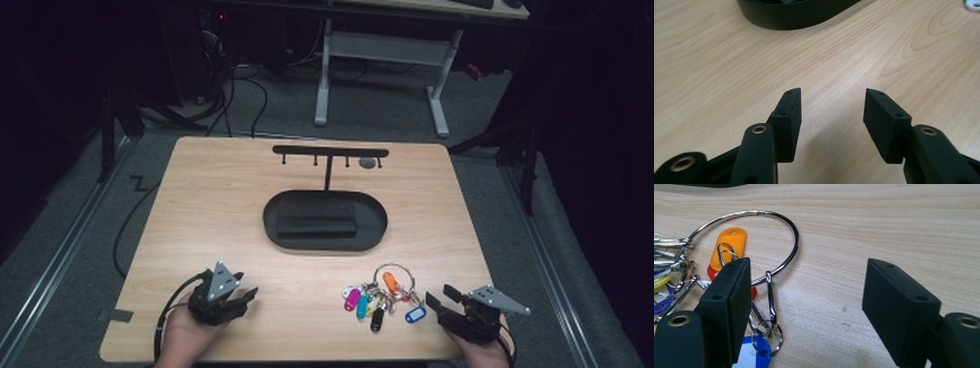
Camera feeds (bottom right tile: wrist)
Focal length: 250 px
- Is the spot at 937,221 more distant from the camera than 100mm? Return JSON.
- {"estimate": true}
- From the viewpoint of this shot, is the spot at 917,367 under 30mm away? Return JSON.
- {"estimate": false}
- What depth does the camera see the spot at 829,238 at, in mm? Roughly is fine. Return JSON.
- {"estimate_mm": 176}
- Tell me if the spot at 738,200 is farther away than the spot at 667,345. Return JSON.
- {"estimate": true}
- I'd like to know the distance between the spot at 937,221 and the spot at 917,367. (in mm) Roughly is fine. Return JSON.
- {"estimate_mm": 125}
- I'm wondering how far the spot at 829,238 is from the spot at 667,345. (in mm) Roughly is fine. Return JSON.
- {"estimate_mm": 136}
